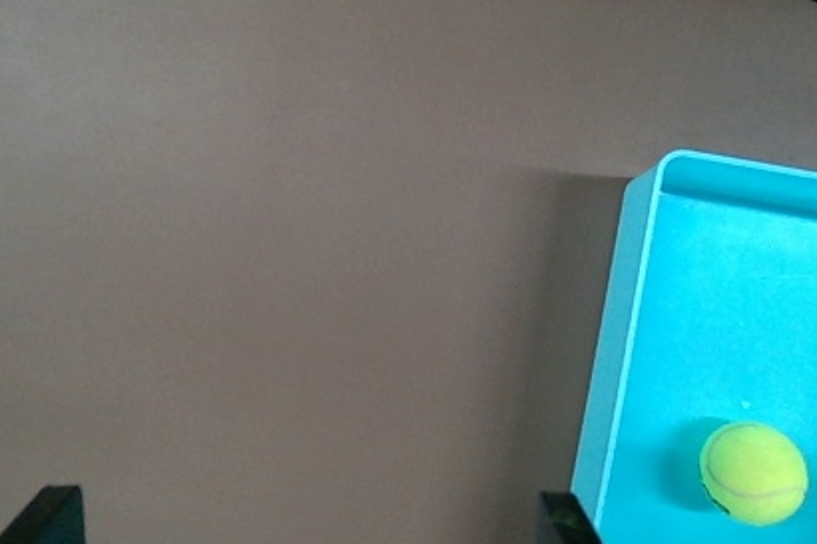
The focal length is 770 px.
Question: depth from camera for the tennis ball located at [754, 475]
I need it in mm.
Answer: 484

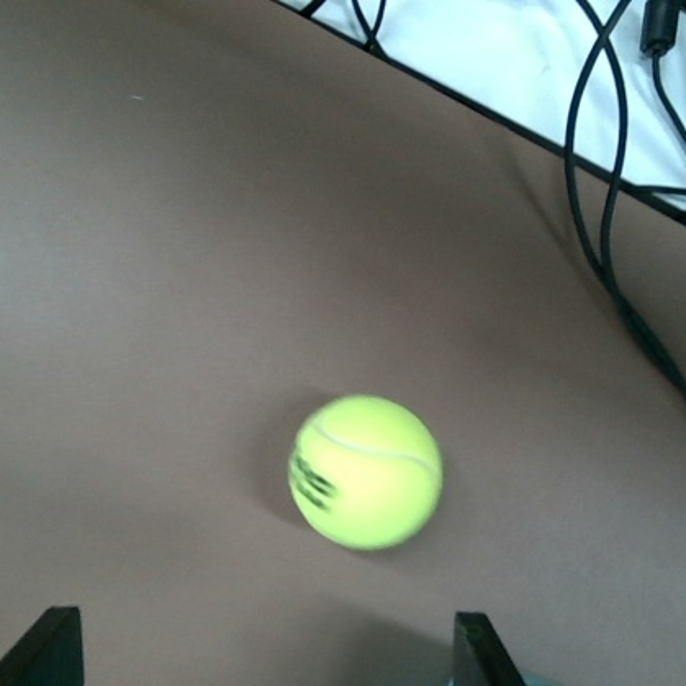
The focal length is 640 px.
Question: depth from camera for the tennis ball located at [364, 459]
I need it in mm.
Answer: 255

